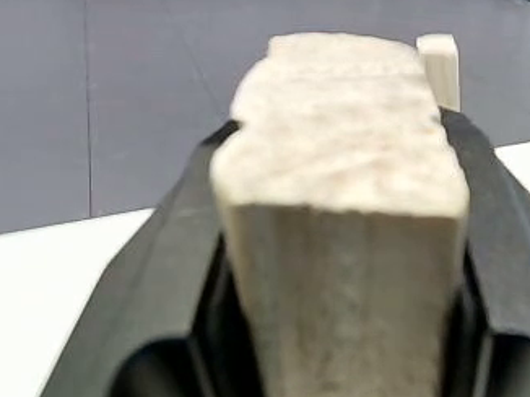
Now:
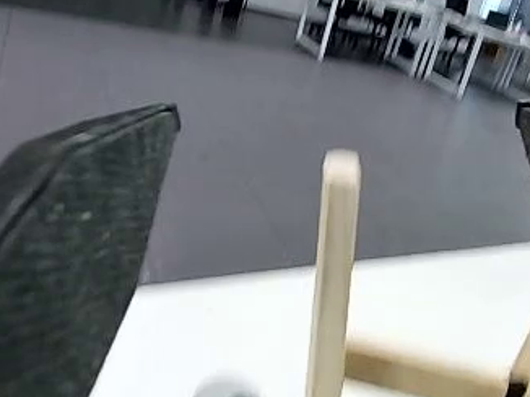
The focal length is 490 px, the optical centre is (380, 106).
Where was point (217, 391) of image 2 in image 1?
hidden
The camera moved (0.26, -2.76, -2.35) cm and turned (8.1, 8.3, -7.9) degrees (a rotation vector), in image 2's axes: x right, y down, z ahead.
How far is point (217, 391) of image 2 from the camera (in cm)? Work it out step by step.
Same point in image 1: hidden, so can't triangulate
Depth by eye ≈ 39.1 cm
